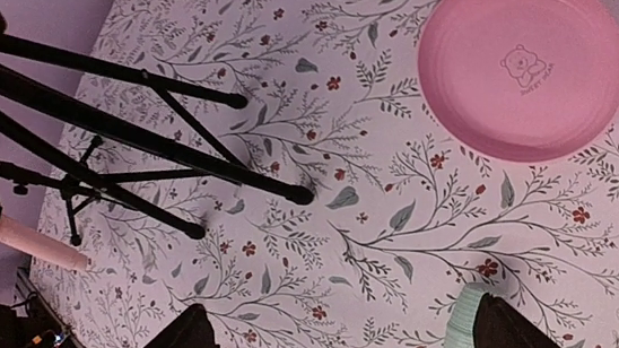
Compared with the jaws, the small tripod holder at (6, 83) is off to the left.
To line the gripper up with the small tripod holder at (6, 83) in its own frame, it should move 19.9cm left and 3.9cm up.
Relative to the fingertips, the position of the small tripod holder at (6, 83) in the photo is higher.
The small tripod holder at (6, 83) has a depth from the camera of 16.8cm.
